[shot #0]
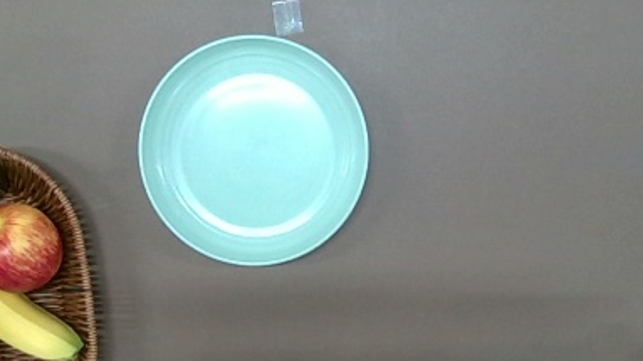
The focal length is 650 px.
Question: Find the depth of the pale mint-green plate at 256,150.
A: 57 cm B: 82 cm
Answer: A

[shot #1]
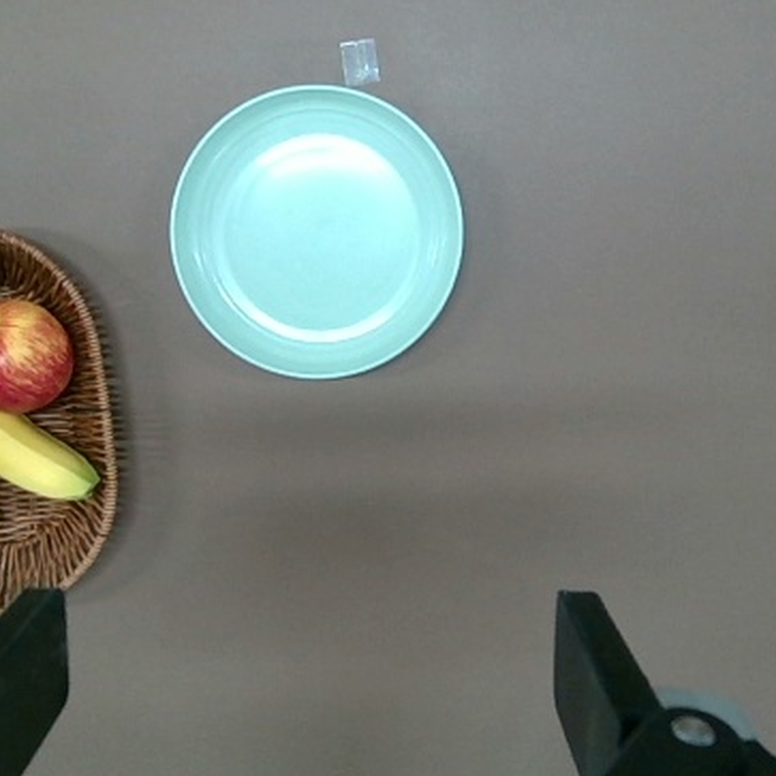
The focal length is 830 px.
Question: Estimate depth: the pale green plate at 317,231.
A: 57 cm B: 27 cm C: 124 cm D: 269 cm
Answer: A

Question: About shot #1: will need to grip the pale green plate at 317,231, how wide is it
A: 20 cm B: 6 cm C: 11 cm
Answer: A

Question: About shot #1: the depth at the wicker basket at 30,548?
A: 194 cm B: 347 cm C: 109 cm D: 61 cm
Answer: D

